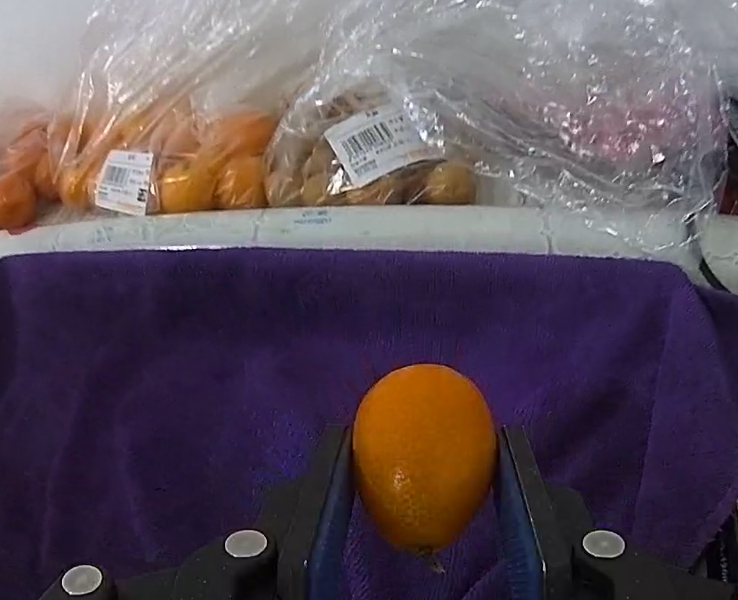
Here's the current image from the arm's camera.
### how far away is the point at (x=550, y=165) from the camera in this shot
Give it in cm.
21.1

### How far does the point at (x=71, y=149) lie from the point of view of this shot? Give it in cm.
33.4

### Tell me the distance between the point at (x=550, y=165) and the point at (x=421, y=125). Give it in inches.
2.3

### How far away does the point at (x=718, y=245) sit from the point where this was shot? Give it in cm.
19.4

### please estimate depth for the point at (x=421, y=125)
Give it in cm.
22.8

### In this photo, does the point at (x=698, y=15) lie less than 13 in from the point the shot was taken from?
yes

